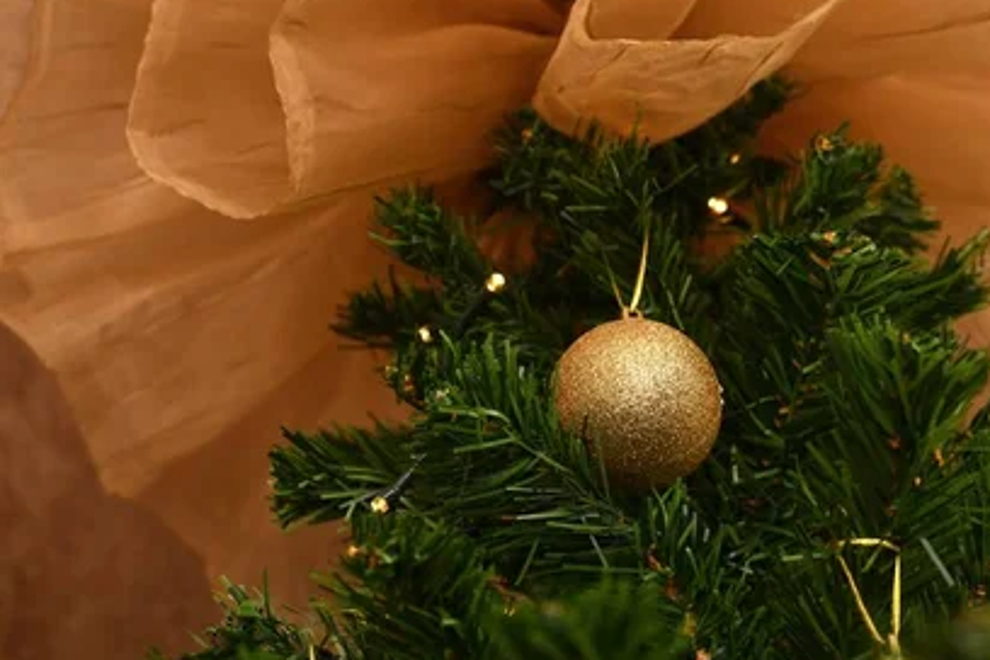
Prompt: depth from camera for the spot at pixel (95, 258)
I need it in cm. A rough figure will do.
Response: approx. 87 cm

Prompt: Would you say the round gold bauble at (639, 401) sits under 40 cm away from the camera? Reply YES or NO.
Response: NO

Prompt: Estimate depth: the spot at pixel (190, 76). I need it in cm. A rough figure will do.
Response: approx. 79 cm

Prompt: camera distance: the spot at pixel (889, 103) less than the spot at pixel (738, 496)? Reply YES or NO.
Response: NO

